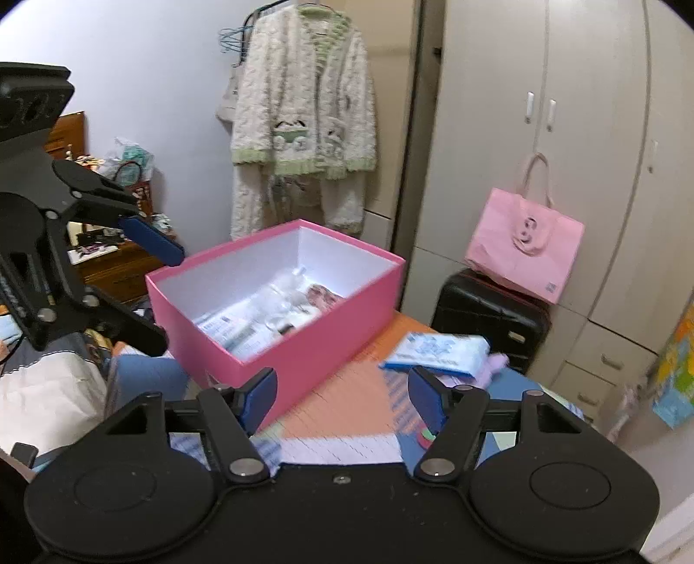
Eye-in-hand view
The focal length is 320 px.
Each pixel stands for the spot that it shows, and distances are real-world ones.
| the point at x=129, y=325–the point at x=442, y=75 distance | 113.9 cm |
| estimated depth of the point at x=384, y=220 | 136.1 cm |
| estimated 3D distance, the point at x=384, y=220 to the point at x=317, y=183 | 36.1 cm |
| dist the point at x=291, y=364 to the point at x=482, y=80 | 102.8 cm |
